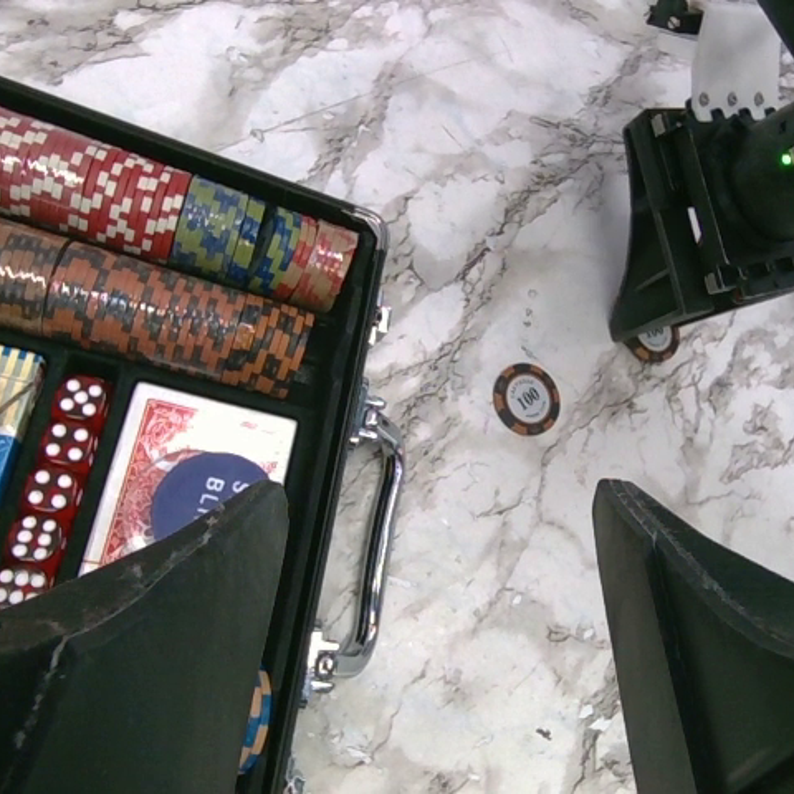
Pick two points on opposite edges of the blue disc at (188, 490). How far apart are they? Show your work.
Actual span ~ 4.0 cm
Edge pixels: (149, 514), (242, 458)
Apparent span = sqrt((242 - 149)**2 + (514 - 458)**2) = 109 px
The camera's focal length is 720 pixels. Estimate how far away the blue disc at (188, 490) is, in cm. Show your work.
Distance = focal length * actual span / apparent span = 720 * 4.0 / 109 = 26.4 cm
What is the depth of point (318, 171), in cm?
36.8
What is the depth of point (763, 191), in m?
0.321
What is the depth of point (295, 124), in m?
0.369
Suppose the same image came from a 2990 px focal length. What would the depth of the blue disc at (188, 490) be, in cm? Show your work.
Distance = focal length * actual span / apparent span = 2990 * 4.0 / 109 = 109.7 cm
